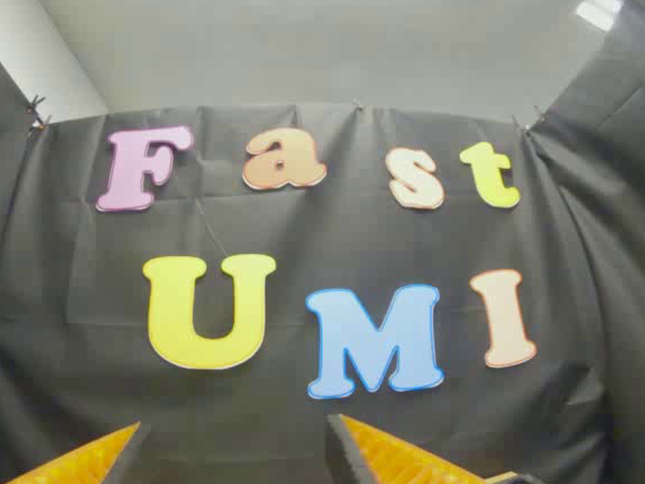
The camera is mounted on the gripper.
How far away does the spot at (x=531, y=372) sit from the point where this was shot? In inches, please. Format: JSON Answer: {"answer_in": 36.0}
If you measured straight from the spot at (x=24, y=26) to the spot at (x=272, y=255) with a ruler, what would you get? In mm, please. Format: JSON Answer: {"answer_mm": 2257}
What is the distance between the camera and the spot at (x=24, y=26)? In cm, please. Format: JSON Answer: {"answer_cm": 125.2}
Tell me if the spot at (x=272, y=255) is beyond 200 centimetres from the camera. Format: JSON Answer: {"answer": false}
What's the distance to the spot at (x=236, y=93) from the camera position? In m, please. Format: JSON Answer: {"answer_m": 2.601}
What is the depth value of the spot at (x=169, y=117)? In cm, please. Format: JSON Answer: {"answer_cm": 118.5}
